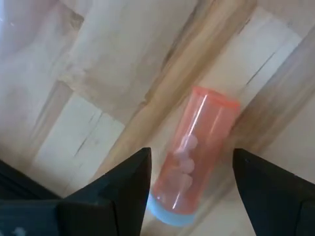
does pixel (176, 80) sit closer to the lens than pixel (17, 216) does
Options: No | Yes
No

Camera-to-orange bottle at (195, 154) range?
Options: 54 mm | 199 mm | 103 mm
103 mm

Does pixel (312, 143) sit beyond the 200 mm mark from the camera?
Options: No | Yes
No

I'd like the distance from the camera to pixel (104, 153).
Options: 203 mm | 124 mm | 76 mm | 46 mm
124 mm

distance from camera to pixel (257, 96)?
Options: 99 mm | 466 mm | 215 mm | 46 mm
99 mm

